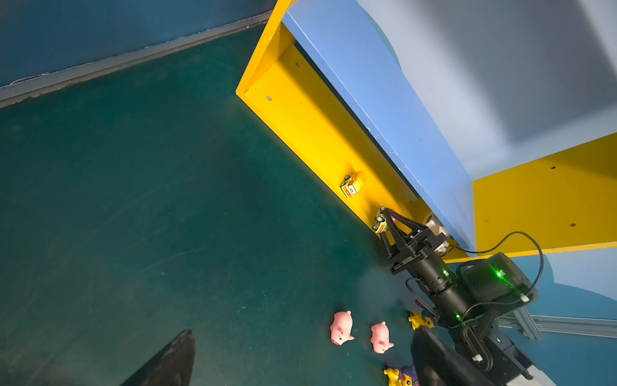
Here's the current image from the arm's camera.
Along the approach axis only, how far from the fingertips to the pig at (341, 325)?
(A) 0.08 m (B) 0.33 m (C) 0.16 m
Answer: (C)
Q: lateral offset of the pig at (341, 325) from the end effector's fingertips.
(A) 0.06 m left (B) 0.06 m right
Answer: (B)
